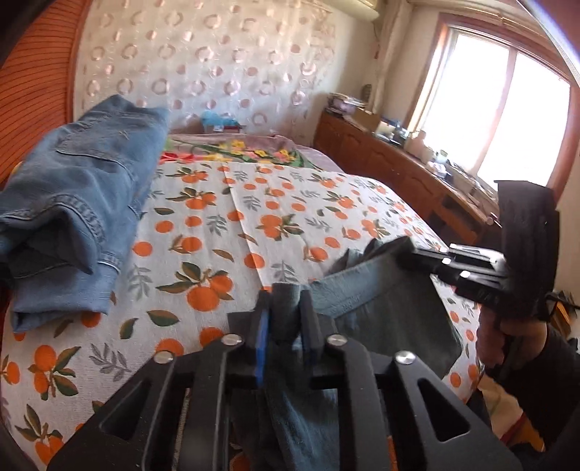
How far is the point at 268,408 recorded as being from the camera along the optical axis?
0.115 metres

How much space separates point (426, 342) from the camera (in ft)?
0.549

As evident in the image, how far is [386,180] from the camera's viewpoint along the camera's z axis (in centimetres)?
154.2

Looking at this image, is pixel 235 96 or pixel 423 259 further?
pixel 235 96

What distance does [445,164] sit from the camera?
4.476ft

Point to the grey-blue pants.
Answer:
(381, 301)

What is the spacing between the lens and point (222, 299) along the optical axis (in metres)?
0.180

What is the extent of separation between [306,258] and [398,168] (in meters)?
1.539

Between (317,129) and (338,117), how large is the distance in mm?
301

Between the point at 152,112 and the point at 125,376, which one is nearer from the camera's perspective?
the point at 125,376

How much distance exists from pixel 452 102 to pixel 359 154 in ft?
3.504

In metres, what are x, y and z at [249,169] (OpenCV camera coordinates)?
(-0.062, -0.133, 0.378)

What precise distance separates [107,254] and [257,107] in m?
2.068

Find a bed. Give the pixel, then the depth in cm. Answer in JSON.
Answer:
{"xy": [225, 232], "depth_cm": 24.2}

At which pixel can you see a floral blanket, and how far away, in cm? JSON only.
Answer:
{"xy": [236, 150], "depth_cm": 108.9}

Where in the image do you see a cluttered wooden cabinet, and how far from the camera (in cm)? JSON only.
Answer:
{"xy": [392, 159], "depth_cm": 146.0}

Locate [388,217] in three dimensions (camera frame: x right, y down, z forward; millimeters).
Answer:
(195, -51, 389)

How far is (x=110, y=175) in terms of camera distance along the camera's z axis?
126 mm

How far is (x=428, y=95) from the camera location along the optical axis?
1.380 metres

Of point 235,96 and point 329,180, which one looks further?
point 235,96

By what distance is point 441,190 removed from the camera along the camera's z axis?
1145 millimetres

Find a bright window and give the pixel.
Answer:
[497,109]
